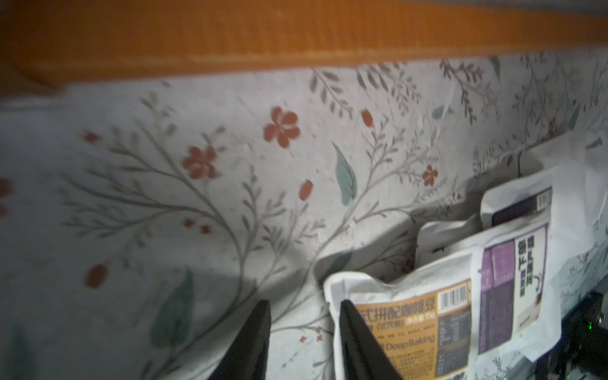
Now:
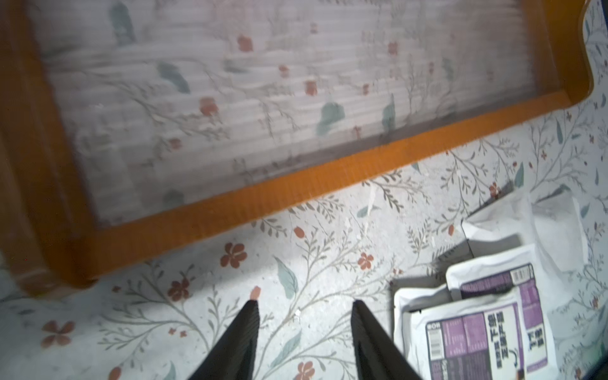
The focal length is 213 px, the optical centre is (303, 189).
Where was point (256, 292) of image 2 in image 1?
[307, 188]
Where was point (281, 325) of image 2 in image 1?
[332, 237]
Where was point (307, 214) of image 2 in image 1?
[379, 95]
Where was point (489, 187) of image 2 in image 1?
[549, 122]
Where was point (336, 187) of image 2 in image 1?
[446, 45]
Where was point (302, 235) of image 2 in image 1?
[370, 123]
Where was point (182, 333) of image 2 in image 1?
[204, 229]
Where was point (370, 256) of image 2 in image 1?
[435, 172]
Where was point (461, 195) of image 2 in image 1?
[526, 123]
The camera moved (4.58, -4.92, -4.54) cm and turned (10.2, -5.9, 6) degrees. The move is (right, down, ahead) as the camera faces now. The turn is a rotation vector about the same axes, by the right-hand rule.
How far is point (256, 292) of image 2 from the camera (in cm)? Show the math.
In image 1: (307, 188)
Lens distortion: small, but non-square pixels can throw off triangulation
Depth ≈ 14.7 cm
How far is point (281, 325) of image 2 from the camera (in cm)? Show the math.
In image 1: (332, 237)
Lens distortion: small, but non-square pixels can throw off triangulation
Depth ≈ 15.1 cm
